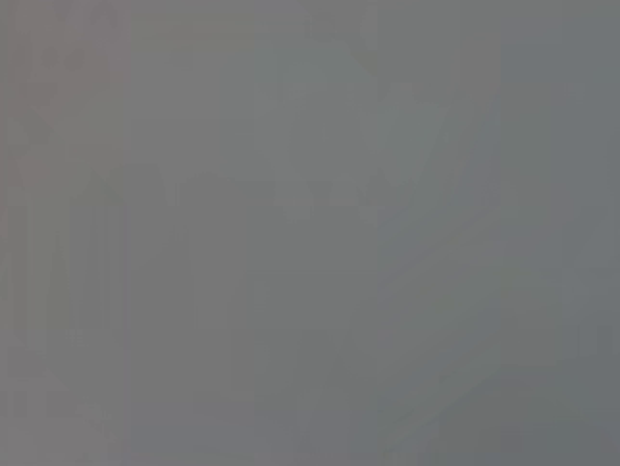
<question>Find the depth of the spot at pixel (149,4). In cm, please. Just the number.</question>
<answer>29.8</answer>
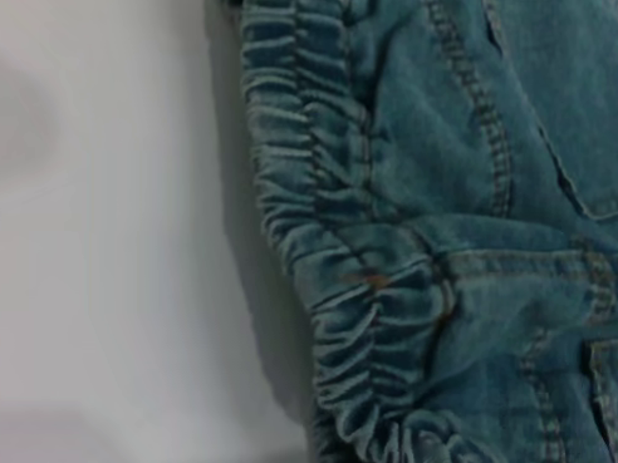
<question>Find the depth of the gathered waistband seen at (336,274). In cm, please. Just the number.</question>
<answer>27.3</answer>
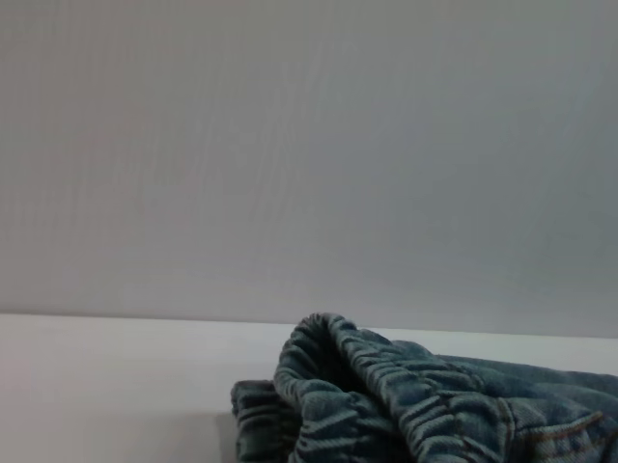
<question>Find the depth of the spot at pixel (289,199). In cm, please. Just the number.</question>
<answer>34.5</answer>
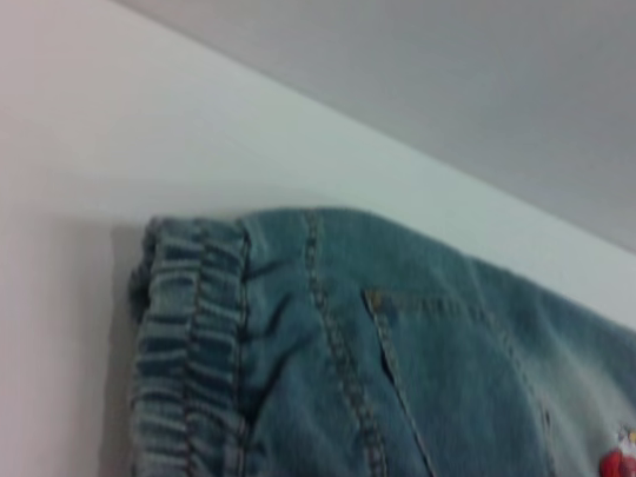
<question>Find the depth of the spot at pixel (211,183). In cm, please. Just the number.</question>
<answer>38.0</answer>
